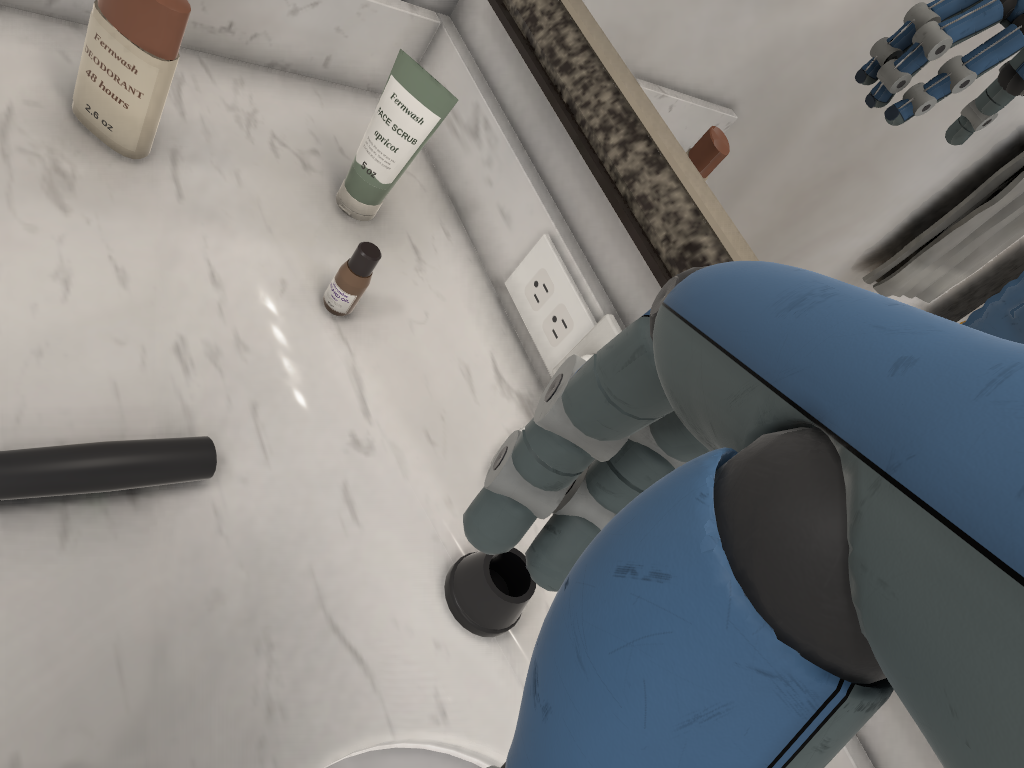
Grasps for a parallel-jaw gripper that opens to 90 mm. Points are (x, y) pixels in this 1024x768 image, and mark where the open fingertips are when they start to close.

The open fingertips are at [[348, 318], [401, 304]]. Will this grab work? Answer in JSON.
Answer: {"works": false, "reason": "misses"}

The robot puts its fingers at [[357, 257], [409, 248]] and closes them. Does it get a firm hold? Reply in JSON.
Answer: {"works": false, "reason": "misses"}

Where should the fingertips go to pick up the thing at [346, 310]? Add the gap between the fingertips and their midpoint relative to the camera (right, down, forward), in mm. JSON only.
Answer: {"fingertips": [[326, 262], [379, 294]], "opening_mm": 47, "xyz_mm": [-124, -82, 617]}

